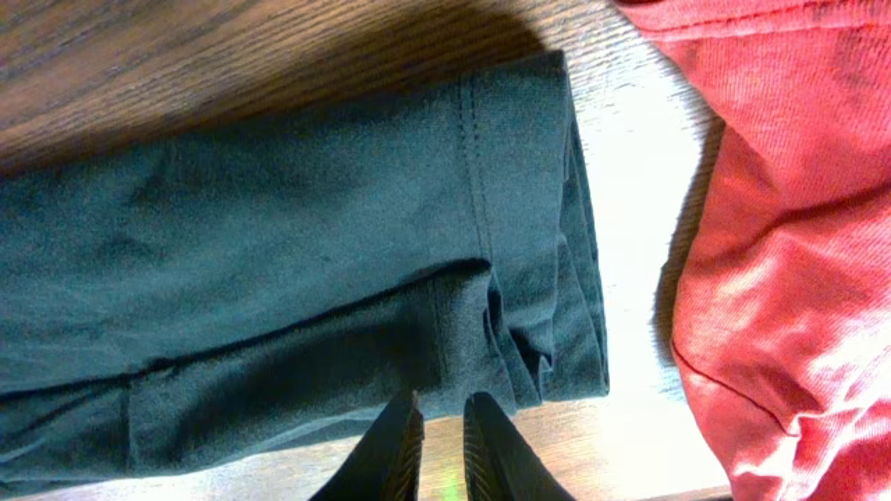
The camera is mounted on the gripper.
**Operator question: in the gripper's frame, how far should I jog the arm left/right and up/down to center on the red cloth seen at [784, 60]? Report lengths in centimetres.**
right 7.2, up 6.8

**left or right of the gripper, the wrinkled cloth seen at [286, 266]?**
left

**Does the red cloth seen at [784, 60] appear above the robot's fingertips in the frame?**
yes

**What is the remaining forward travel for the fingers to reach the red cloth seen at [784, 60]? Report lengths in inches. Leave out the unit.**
1.2

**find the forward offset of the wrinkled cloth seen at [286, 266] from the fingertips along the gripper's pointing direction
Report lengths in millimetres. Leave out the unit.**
58

